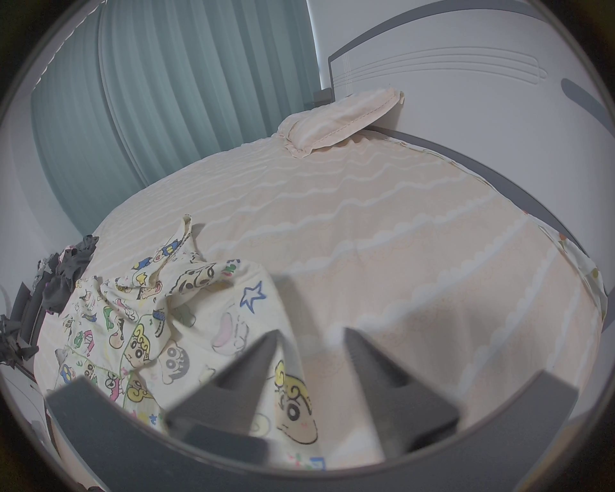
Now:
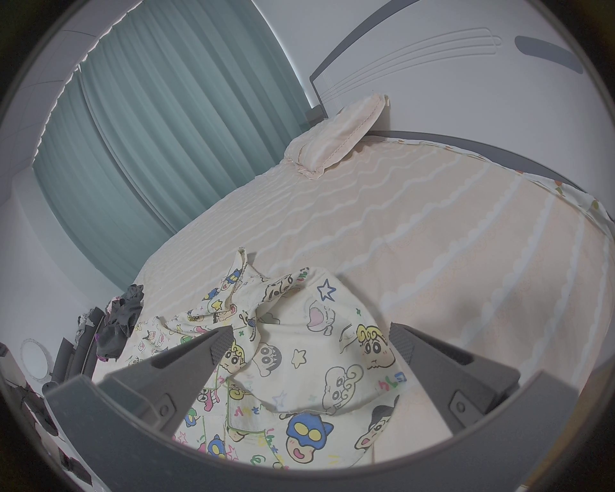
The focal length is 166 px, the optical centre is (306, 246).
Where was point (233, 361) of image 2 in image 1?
[138, 354]
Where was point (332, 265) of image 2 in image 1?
[279, 262]
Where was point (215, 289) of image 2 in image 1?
[148, 259]
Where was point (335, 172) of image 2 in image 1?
[323, 156]
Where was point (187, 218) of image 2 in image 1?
[163, 174]
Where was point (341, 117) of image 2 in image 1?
[348, 101]
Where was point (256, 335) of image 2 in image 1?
[164, 331]
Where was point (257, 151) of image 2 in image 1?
[252, 119]
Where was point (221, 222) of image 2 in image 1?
[189, 183]
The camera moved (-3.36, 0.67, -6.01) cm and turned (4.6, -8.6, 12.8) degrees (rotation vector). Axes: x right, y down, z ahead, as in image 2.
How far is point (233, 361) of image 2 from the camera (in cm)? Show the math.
Same point in image 1: (138, 354)
Lens distortion: too large to triangulate
Depth by eye ≈ 17.7 cm
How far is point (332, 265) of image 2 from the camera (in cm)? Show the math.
Same point in image 1: (279, 262)
Lens distortion: small
Corrected for the turn = (279, 262) rotated by (-4.6, 8.6, -12.8) degrees = (309, 278)
Disparity in x = 309 - 332 = -23 px
Pixels from centre = 309 - 306 = 3 px
Depth = (focal length × move right - pixels from centre × move ahead) / disparity = (166 × (-3.36) - 3 × (-6.01)) / (-23) = (-557.76 - (-18.03)) / (-23) = -539.73 / (-23) = 23.5 cm
